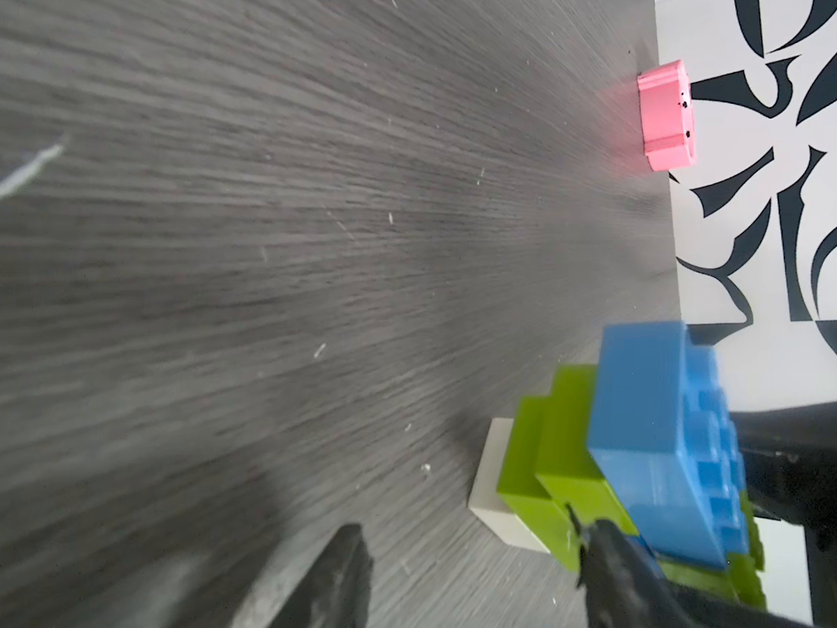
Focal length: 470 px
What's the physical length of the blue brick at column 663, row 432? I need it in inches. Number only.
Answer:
2.4
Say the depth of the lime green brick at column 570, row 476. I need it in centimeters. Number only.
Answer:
11.2
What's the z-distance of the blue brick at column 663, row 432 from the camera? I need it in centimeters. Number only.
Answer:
9.3
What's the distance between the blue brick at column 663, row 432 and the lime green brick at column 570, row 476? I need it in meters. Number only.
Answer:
0.028
